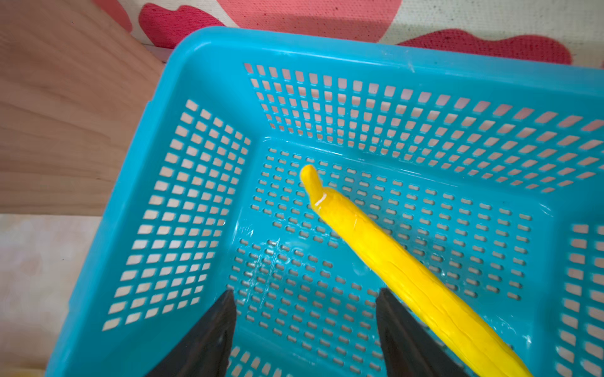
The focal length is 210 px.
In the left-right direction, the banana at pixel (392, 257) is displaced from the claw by 67 millimeters to the right.
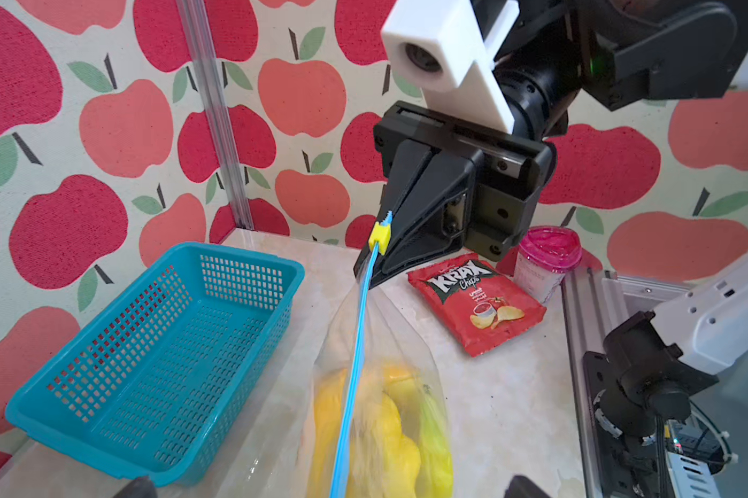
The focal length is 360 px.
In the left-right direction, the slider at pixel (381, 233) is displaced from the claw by 25 millimeters to the right.
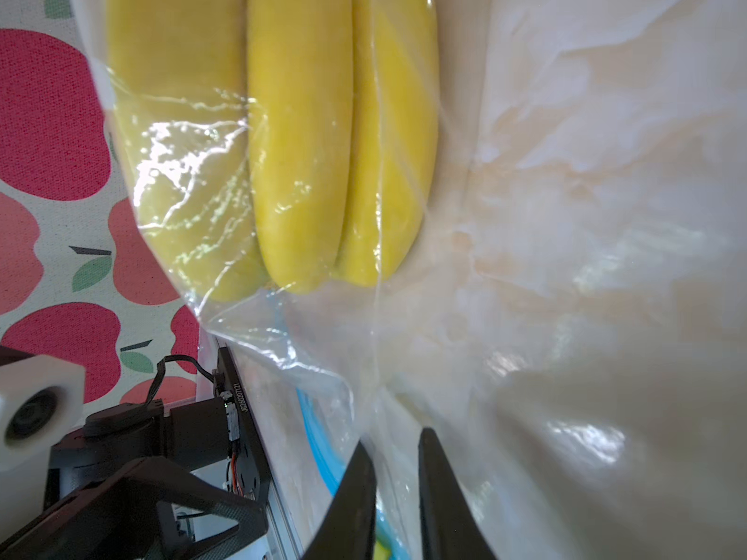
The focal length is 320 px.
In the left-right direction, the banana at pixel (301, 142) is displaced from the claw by 27 millimeters to the left.
